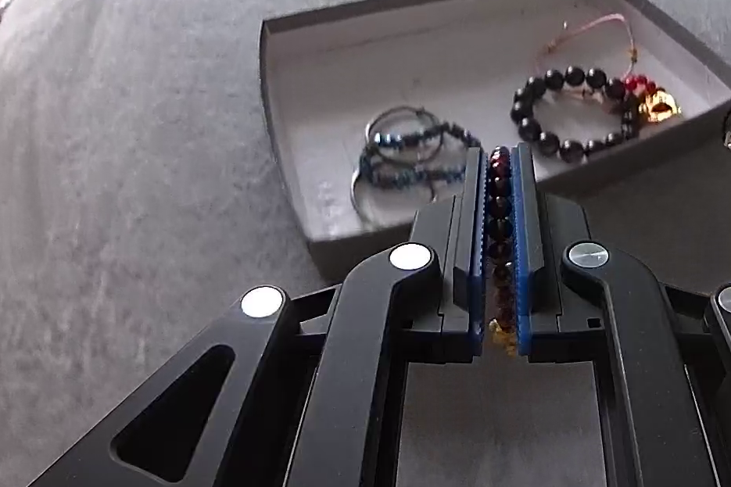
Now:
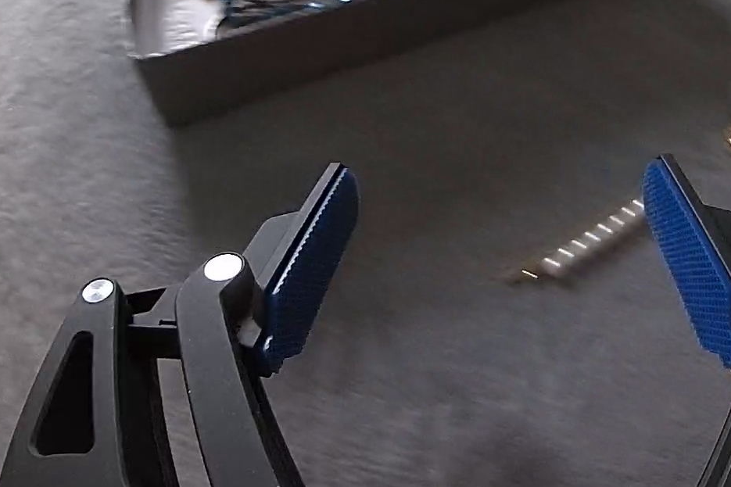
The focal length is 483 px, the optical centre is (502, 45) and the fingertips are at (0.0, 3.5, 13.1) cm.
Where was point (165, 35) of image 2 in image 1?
[310, 193]
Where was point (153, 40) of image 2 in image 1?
[302, 201]
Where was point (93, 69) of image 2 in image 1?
[228, 205]
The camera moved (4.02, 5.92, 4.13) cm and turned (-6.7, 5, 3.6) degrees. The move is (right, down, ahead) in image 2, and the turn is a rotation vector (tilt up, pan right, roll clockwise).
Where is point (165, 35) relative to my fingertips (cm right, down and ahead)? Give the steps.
In image 1: (310, 193)
Lens distortion: too large to triangulate
Depth by eye ≈ 19.6 cm
Right of the camera ≈ -16.6 cm
Down from the camera ≈ -0.5 cm
From the fingertips = (right, down, depth) - fingertips = (-16.6, -0.5, 19.6) - (0.0, 3.5, 13.1) = (-16.6, -4.0, 6.5) cm
If I closed now, would that point be between the fingertips? no
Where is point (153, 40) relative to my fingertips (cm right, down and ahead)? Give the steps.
In image 1: (302, 201)
Lens distortion: too large to triangulate
Depth by eye ≈ 18.4 cm
Right of the camera ≈ -16.4 cm
Down from the camera ≈ -0.2 cm
From the fingertips = (right, down, depth) - fingertips = (-16.4, -0.2, 18.4) - (0.0, 3.5, 13.1) = (-16.4, -3.7, 5.3) cm
If I closed now, would that point be between the fingertips? no
